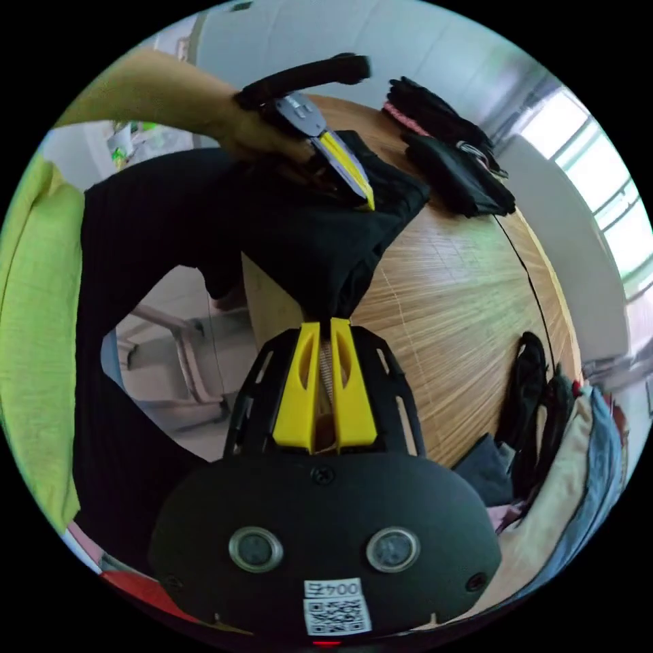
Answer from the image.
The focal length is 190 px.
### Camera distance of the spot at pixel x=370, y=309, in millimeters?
~230 mm

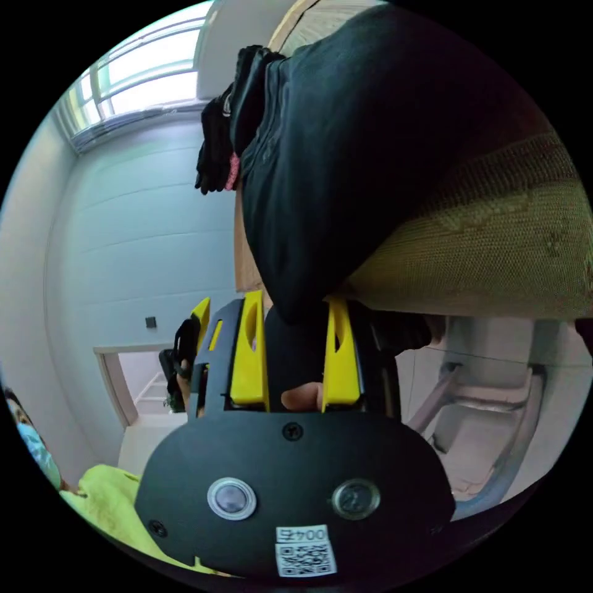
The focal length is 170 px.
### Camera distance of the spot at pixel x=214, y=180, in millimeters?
~793 mm

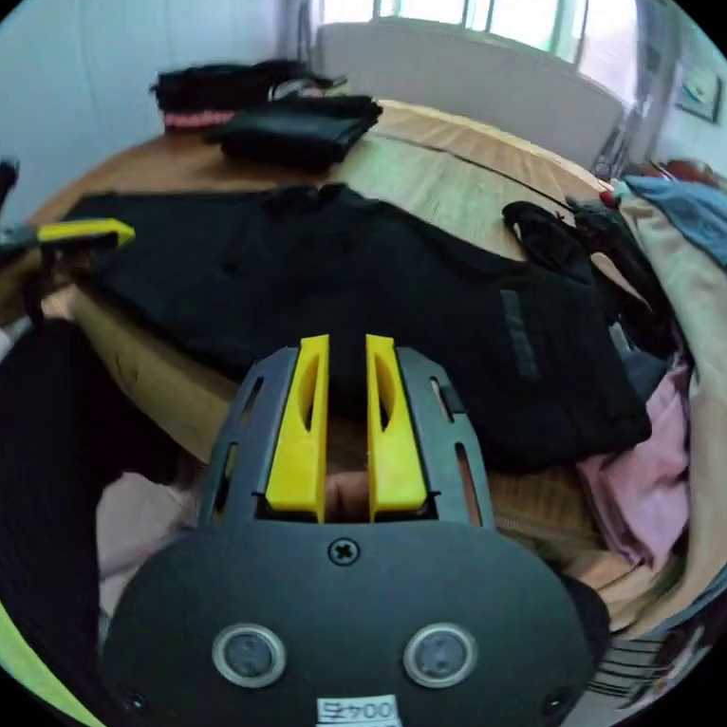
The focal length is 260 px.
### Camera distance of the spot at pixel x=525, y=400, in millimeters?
~208 mm

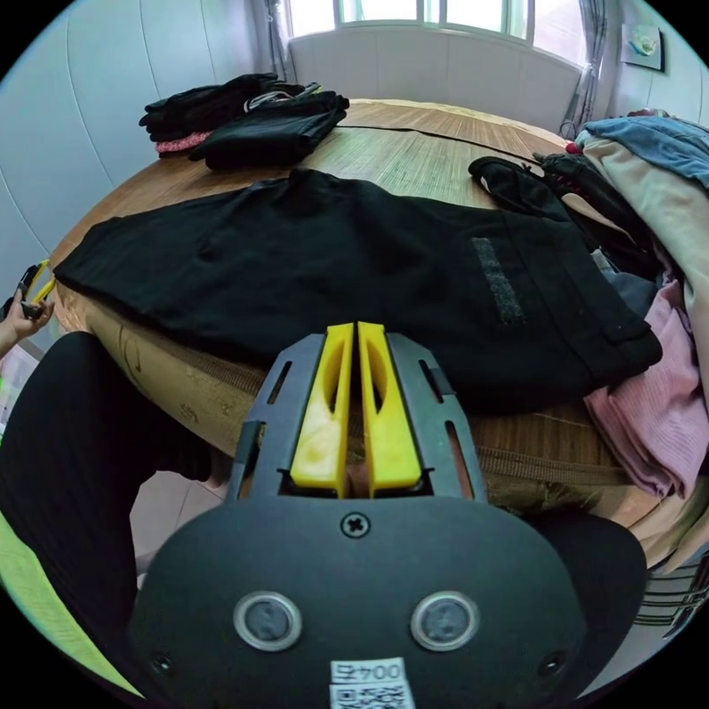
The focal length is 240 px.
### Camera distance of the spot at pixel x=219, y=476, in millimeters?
~673 mm

